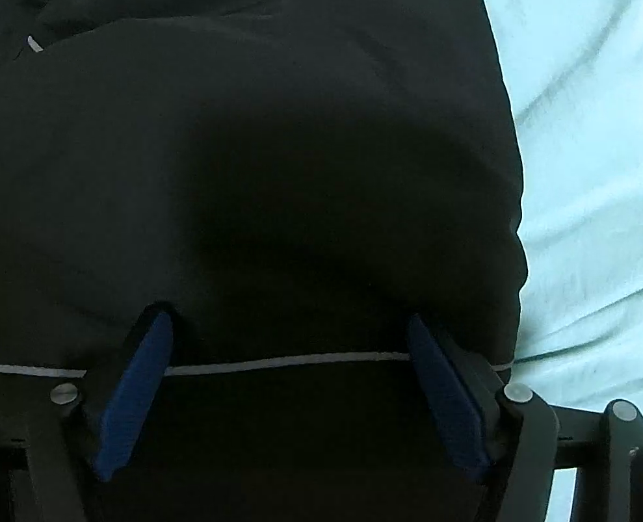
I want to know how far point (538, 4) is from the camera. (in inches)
5.0 inches, roughly.
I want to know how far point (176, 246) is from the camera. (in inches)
4.5 inches, roughly.
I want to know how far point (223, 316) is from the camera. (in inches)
4.5 inches, roughly.
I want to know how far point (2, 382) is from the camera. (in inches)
4.2 inches, roughly.
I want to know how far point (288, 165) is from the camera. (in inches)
4.5 inches, roughly.
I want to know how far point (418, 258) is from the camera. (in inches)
4.6 inches, roughly.
